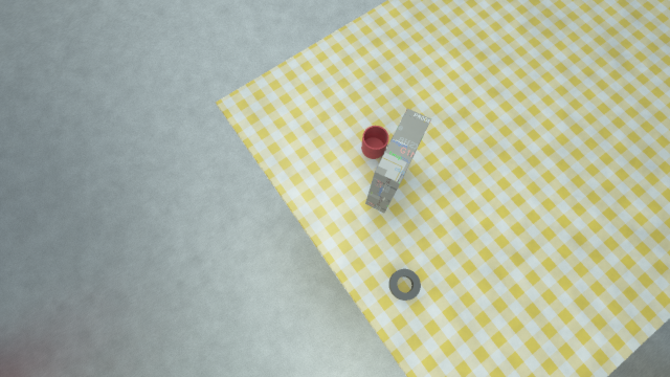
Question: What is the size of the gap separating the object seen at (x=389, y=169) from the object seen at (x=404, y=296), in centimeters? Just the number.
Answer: 12

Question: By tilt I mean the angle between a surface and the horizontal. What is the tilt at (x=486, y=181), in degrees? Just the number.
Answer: 0

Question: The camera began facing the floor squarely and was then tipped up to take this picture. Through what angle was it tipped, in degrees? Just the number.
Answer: 17

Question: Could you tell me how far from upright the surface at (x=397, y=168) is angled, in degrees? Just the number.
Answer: 90

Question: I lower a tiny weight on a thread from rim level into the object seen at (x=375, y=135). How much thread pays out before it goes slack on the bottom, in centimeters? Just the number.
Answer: 5

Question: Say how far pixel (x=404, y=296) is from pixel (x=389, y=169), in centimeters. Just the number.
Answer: 27

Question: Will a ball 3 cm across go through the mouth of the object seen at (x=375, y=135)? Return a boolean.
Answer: True

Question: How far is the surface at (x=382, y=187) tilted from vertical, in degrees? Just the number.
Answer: 0

